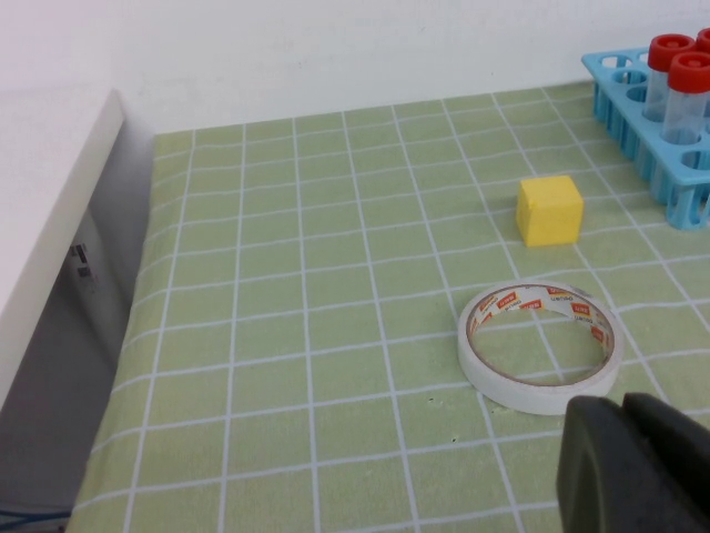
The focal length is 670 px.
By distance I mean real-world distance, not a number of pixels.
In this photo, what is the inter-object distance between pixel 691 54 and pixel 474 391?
28.8 cm

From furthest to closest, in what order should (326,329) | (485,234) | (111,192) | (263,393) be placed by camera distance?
(111,192) > (485,234) > (326,329) > (263,393)

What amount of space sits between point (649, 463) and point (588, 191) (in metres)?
0.508

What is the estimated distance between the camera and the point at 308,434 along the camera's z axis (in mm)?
396

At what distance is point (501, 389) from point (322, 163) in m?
0.322

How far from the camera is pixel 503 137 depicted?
64.7 centimetres

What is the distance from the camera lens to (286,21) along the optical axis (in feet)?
2.147

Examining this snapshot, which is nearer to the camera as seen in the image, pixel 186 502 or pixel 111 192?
pixel 186 502

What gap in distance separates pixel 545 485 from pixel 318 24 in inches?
19.04

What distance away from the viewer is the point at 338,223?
1.839 feet

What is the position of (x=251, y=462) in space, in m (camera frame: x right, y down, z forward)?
(-0.060, 0.107, 0.384)

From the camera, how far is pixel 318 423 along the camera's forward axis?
0.402m

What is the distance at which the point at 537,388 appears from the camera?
1.259ft

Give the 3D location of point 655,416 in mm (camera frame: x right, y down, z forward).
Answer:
(45, 22, 103)

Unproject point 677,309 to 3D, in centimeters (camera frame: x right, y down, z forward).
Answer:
(21.0, 2.3, 44.8)

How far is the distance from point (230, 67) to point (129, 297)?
0.968ft

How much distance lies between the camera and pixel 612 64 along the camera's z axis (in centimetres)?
64.6

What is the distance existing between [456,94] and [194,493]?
0.503 m

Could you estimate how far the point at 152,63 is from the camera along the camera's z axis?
2.199 ft

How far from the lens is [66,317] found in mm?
752

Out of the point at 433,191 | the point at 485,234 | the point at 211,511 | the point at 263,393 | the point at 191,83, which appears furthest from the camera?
the point at 191,83

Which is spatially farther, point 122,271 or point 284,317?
point 122,271
